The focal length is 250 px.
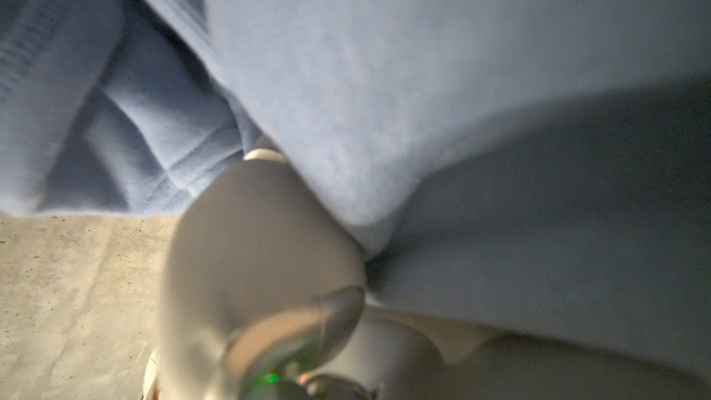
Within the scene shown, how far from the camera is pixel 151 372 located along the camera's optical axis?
0.69 meters

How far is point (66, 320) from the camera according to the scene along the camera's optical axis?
0.70m

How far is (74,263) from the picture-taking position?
2.208 ft

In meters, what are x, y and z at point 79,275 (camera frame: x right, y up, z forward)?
(-0.758, -0.170, 0.688)

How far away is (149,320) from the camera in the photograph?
2.900 ft

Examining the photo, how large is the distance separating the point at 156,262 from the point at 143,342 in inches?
11.82

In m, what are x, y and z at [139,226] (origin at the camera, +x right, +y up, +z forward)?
(-0.653, -0.050, 0.760)

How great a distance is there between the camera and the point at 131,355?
877 mm

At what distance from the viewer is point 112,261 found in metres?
0.74

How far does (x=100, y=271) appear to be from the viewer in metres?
0.72

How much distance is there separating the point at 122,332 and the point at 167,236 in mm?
331

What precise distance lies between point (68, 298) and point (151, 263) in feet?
0.63

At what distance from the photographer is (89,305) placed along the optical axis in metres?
0.73

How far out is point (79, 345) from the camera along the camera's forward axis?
2.442 ft

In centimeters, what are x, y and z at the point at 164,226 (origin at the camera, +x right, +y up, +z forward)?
(-61.7, -5.4, 81.6)
